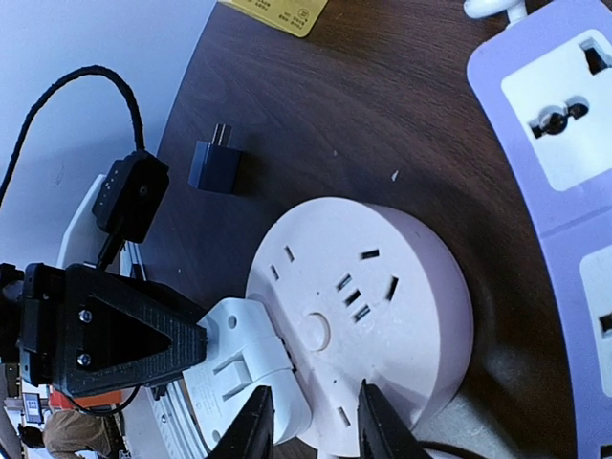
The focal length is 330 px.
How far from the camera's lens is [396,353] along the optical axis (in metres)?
0.090

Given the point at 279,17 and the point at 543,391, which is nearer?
the point at 543,391

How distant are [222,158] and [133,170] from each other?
0.067 metres

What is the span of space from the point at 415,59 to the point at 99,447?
3003mm

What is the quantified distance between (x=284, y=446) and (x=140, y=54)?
472 millimetres

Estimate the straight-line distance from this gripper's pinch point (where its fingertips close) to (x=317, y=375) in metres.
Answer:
0.020

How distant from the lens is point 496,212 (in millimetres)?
98

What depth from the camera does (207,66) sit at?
1.031 ft

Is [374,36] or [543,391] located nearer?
[543,391]

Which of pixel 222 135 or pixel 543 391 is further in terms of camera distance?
pixel 222 135

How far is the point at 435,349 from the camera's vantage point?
8.1cm

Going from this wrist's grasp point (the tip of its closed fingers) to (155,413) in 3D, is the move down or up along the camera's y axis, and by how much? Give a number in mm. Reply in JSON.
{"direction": "down", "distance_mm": 198}

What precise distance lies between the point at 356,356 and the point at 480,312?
45 millimetres

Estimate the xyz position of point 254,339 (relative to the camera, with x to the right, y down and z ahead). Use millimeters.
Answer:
(-22, 45, 123)

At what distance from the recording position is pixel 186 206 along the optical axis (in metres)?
0.303

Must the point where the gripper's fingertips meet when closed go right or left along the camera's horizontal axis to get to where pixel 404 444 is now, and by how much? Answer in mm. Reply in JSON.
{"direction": "right", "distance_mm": 19}

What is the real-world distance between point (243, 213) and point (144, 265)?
0.281 metres

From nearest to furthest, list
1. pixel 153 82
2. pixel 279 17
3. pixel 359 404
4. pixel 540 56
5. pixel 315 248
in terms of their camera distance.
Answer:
1. pixel 540 56
2. pixel 359 404
3. pixel 315 248
4. pixel 279 17
5. pixel 153 82

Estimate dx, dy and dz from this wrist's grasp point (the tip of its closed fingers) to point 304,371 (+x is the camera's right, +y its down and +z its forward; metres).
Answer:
(-0.004, 0.001, 0.026)

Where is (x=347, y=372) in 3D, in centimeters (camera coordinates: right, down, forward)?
(1.3, 4.9, 10.3)

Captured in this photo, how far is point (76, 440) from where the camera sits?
172.1 centimetres

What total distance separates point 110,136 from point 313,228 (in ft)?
1.453

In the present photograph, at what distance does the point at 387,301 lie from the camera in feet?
0.312

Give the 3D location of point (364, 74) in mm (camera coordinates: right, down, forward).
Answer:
(27, -76, 148)

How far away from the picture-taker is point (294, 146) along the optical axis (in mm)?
184

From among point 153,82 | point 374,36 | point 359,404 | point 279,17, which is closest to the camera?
point 359,404

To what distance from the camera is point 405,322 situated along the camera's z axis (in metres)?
0.089
